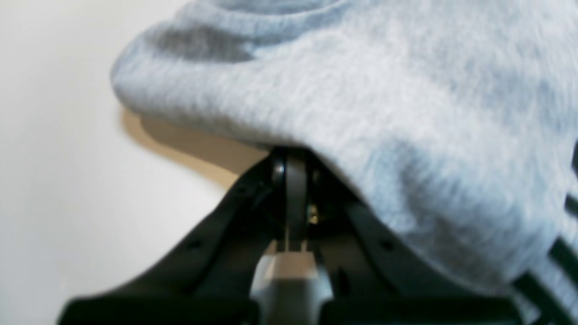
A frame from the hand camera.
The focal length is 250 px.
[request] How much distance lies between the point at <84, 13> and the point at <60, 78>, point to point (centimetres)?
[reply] 4.4 cm
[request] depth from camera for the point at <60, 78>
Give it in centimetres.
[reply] 14.8 cm
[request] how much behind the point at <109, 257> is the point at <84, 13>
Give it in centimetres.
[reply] 2.2 cm
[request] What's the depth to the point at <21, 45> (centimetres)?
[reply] 15.5 cm
